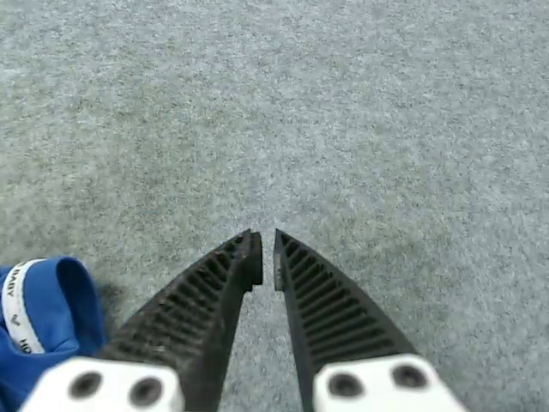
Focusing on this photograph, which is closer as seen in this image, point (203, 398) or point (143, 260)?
point (203, 398)

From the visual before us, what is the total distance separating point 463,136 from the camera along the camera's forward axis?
0.287 meters

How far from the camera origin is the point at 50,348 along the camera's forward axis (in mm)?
174

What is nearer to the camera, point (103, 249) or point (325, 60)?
point (103, 249)

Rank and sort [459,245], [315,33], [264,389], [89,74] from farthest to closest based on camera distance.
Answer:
1. [315,33]
2. [89,74]
3. [459,245]
4. [264,389]

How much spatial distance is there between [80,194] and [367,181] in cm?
18.1

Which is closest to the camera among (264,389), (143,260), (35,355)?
(35,355)

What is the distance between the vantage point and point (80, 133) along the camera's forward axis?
0.834 ft

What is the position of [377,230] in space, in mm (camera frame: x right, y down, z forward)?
(67, 19, 244)

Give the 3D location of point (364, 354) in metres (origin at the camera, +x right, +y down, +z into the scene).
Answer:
(0.020, 0.033, 0.084)

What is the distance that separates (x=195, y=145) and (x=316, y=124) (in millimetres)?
87

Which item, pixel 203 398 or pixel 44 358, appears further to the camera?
pixel 44 358

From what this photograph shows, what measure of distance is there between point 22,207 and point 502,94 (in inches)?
13.81

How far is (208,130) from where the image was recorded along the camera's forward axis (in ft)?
0.871

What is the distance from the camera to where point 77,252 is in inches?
8.60

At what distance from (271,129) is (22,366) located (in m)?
0.192

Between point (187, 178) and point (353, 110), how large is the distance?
0.432 feet

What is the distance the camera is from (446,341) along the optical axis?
0.218 meters

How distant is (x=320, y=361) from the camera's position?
0.276 feet

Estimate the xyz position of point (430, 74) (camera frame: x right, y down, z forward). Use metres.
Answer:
(0.128, -0.100, 0.313)

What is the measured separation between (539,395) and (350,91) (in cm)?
22.4

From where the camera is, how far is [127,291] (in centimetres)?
21.1

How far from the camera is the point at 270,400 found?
195mm
